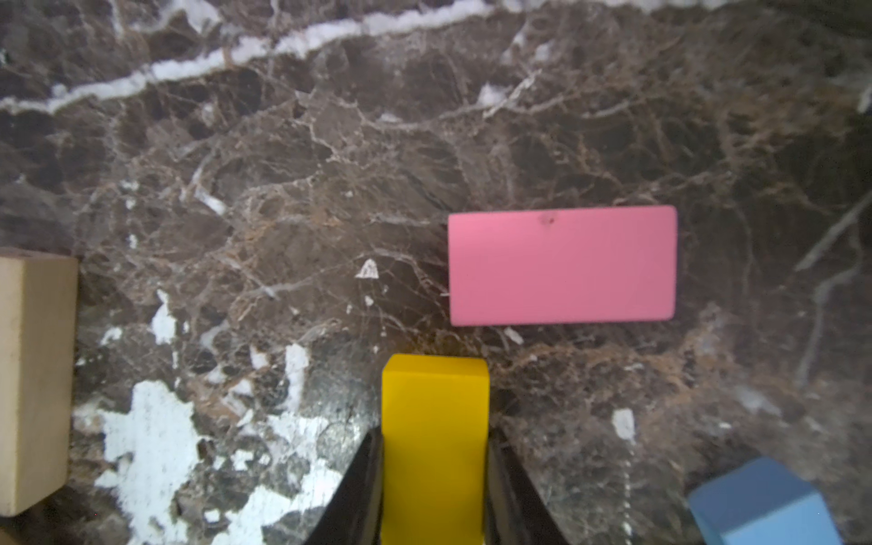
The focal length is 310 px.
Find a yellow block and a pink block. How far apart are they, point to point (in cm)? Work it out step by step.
Yellow block: pixel (434, 390), depth ≈ 8.1 cm
Pink block: pixel (579, 264), depth ≈ 8.2 cm
Difference across the image ≈ 5.0 cm
Depth difference = 8.2 − 8.1 = 0.1 cm
Distance = √(difference across the image² + depth difference²) = √(5.0² + 0.1²) = 5.0 cm
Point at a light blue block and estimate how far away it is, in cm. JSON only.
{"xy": [758, 506], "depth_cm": 8.8}
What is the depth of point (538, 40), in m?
0.093
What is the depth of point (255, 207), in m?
0.099
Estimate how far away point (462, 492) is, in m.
0.082
